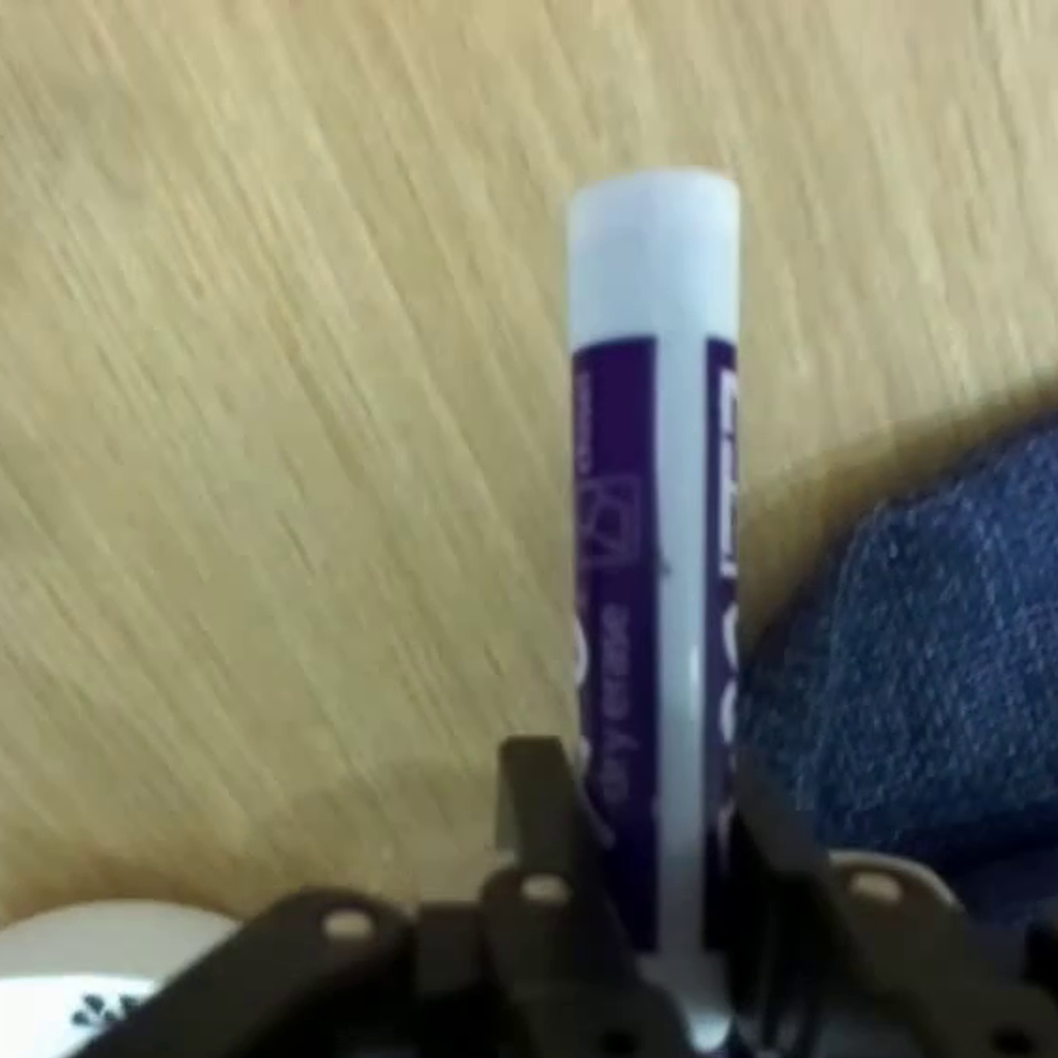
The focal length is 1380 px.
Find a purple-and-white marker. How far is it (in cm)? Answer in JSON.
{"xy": [651, 227], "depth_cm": 13.8}
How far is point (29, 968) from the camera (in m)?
0.25
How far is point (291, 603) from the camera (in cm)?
27.0
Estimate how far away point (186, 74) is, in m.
0.22
